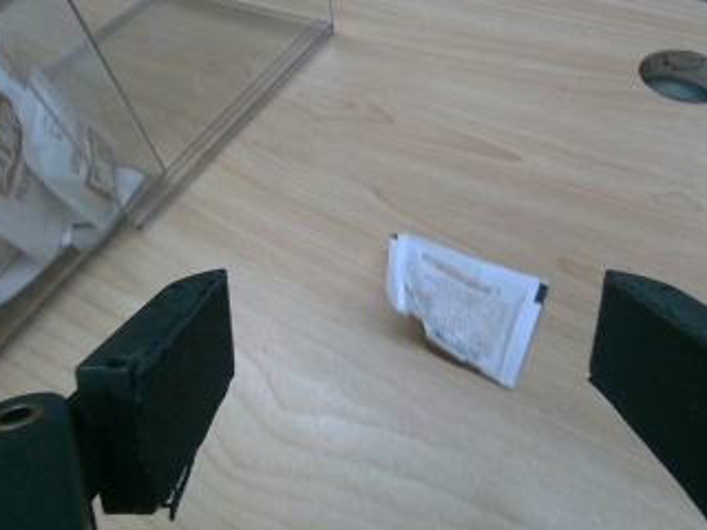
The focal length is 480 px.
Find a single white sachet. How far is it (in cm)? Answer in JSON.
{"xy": [465, 305], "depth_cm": 19.0}
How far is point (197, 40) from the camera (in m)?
0.32
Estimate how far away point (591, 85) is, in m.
0.27
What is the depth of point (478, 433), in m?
0.17
